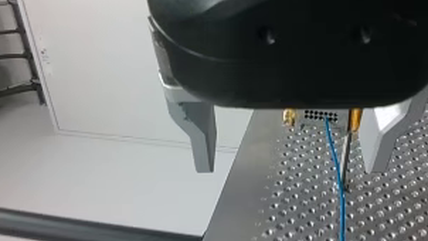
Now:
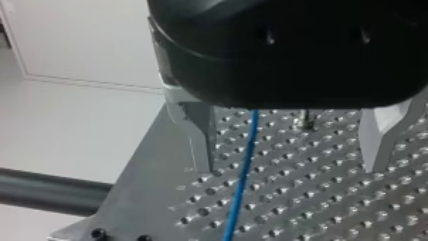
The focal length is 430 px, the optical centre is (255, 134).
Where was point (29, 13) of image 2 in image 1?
[67, 75]
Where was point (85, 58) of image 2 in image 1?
[116, 115]
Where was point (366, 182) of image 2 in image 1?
[393, 234]
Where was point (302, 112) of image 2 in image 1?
[339, 179]
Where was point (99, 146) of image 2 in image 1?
[129, 197]
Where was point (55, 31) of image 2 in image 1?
[90, 91]
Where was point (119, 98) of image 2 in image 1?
[146, 151]
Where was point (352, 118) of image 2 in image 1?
[377, 182]
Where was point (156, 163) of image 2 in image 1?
[232, 220]
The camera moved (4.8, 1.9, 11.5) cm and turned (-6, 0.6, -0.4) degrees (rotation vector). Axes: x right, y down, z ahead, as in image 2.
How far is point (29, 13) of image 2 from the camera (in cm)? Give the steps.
In image 1: (67, 75)
Lens distortion: small
Corrected for the turn = (67, 75) rotated by (6, -0.6, 0.4) degrees = (58, 27)
Shift in x = 58 - 29 = 29 px
Pixels from centre = 58 - 255 = -197 px
Depth = (focal length · move right - pixels from centre · move ahead) / shift = (430 · 4.8 - (-197) · 11.5) / 29 = (2064 - (-2265.5)) / 29 = 4329.5 / 29 = 149.3 cm
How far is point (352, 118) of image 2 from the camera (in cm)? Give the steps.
In image 1: (377, 182)
Lens distortion: small
Corrected for the turn = (377, 182) rotated by (6, -0.6, 0.4) degrees = (371, 138)
Shift in y = 138 - 118 = 20 px
Pixels from centre = 138 - 134 = 4 px
Depth = (focal length · move down - pixels from centre · move ahead) / shift = (430 · 1.9 - 4 · 11.5) / 20 = (817 - 46) / 20 = 771 / 20 = 38.5 cm
